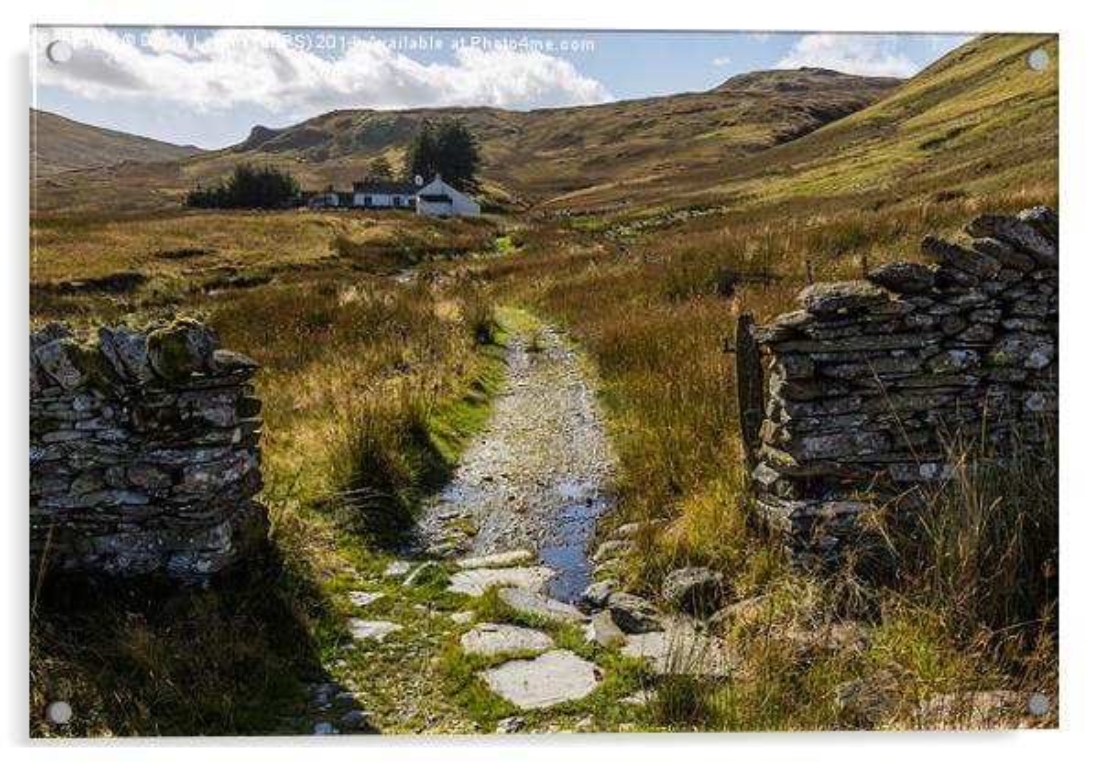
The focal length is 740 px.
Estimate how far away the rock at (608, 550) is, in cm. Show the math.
Opposite edges: (591, 558), (629, 542)
Actual span ≈ 29.0 cm
Span in the image = √((629 - 591)² + (558 - 542)²) = 41 px
Distance = focal length · actual span / span in the image = 740 · 29.0 / 41 = 523.4 cm
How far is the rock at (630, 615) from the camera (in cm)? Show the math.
Opposite edges: (607, 610), (657, 610)
Actual span ≈ 27.9 cm
Span in the image = 657 - 607 = 50 px
Distance = focal length · actual span / span in the image = 740 · 27.9 / 50 = 412.9 cm
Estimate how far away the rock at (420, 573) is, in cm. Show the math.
Opposite edges: (401, 586), (434, 560)
Actual span ≈ 27.4 cm
Span in the image = √((434 - 401)² + (586 - 560)²) = 42 px
Distance = focal length · actual span / span in the image = 740 · 27.4 / 42 = 482.8 cm
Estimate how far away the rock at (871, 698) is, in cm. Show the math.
Opposite edges: (835, 697), (900, 697)
Actual span ≈ 28.1 cm
Span in the image = 900 - 835 = 65 px
Distance = focal length · actual span / span in the image = 740 · 28.1 / 65 = 319.9 cm
